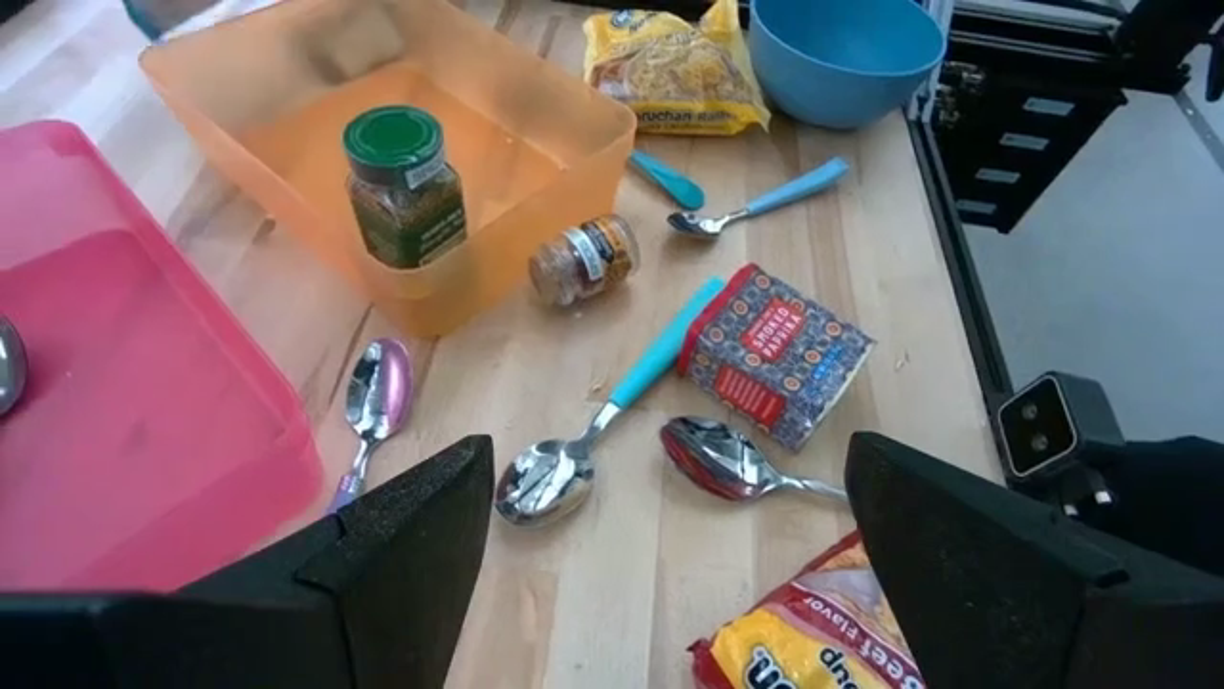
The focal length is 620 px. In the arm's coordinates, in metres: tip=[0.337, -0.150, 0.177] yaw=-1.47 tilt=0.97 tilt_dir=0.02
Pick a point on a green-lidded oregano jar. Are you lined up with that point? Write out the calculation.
Green-lidded oregano jar: at (406, 192)
Where the gripper would land if lowered vertically: (590, 651)
Gap right in the image ≈ -0.097 m
Gap up in the image ≈ 0.175 m
Image right, in the arm's axes = (cos(yaw), sin(yaw)) = (cos(-1.47), sin(-1.47)) = (0.101, -0.995)
Image up, in the arm's axes = (-sin(yaw), cos(yaw)) = (0.995, 0.101)
Move = gap right * image right + gap up * image up = -0.097 * (0.101, -0.995) + 0.175 * (0.995, 0.101) = (0.164, 0.114) m
New position = tip + move = (0.337, -0.150) + (0.164, 0.114) = (0.501, -0.036) m
Length of the move = sqrt(0.164^2 + 0.114^2) = 0.200 m
Lined up (within 0.02 m)? 0.200 >= 0.02, so no
